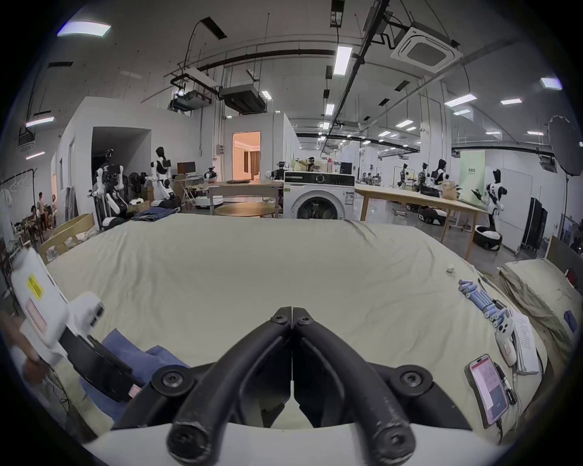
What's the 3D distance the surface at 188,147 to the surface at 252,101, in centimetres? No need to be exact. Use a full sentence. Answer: distance from the surface at 188,147 to the surface at 252,101 is roughly 272 centimetres
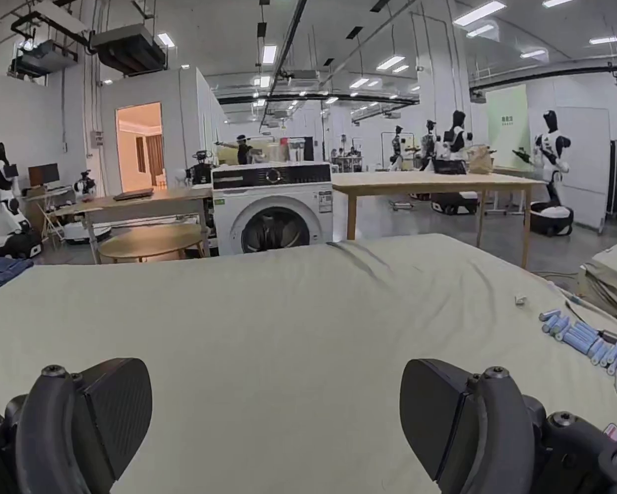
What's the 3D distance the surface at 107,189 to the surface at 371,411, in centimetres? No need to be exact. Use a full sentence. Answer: distance from the surface at 107,189 to the surface at 371,411 is roughly 696 centimetres
